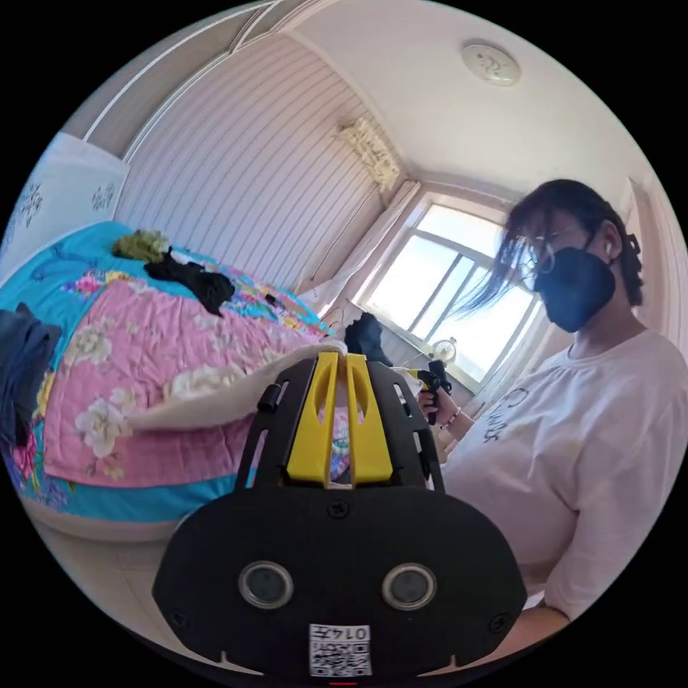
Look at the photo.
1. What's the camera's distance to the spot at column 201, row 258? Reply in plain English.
Looking through the camera, the spot at column 201, row 258 is about 1583mm away.
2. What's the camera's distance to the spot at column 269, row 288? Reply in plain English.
Looking through the camera, the spot at column 269, row 288 is about 2224mm away.
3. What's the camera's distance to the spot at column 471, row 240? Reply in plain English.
Looking through the camera, the spot at column 471, row 240 is about 2266mm away.
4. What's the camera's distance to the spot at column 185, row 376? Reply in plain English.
Looking through the camera, the spot at column 185, row 376 is about 496mm away.
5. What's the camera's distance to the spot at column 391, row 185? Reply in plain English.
Looking through the camera, the spot at column 391, row 185 is about 2345mm away.
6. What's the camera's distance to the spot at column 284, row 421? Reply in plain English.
Looking through the camera, the spot at column 284, row 421 is about 75mm away.
